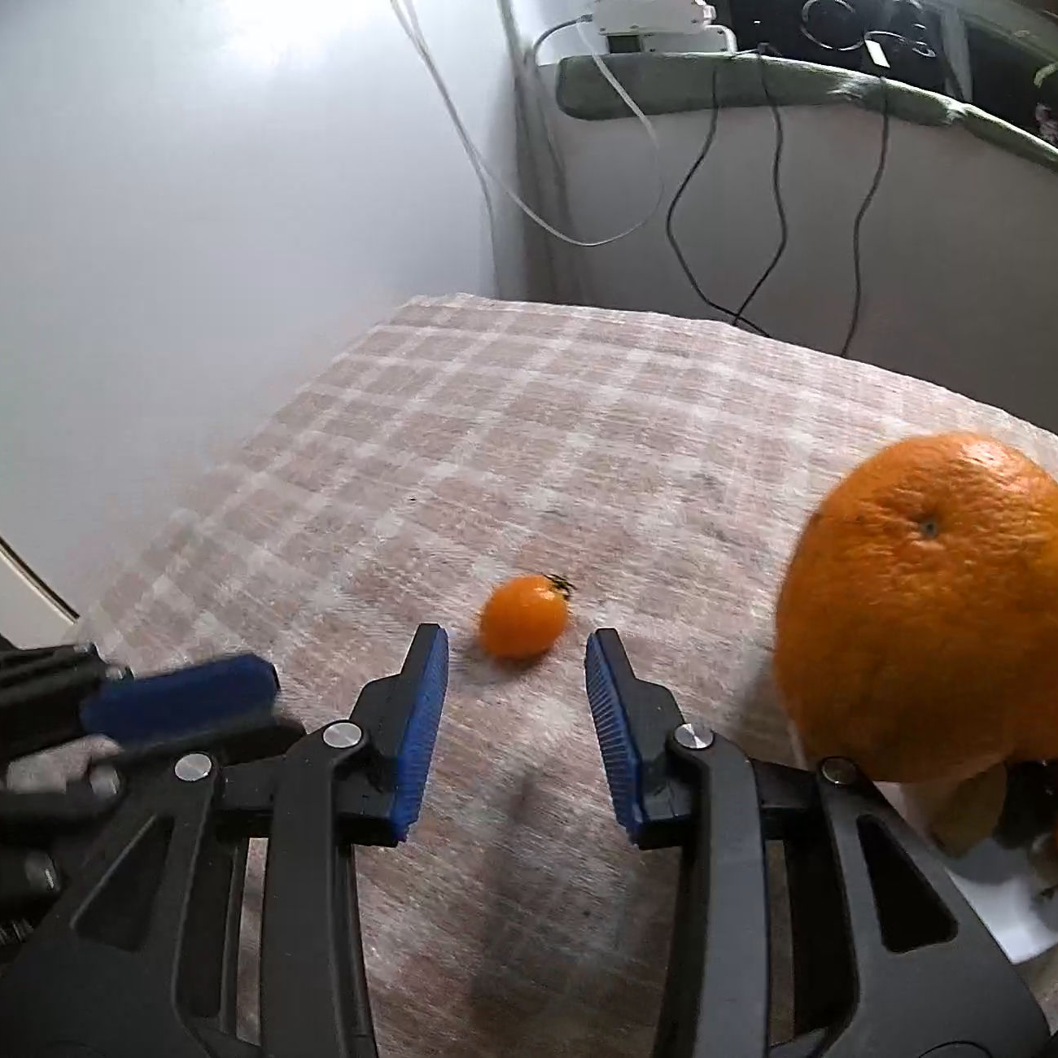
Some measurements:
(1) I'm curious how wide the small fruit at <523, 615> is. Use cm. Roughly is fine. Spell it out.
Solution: Three centimetres
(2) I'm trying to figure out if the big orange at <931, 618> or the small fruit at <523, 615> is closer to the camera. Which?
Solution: The big orange
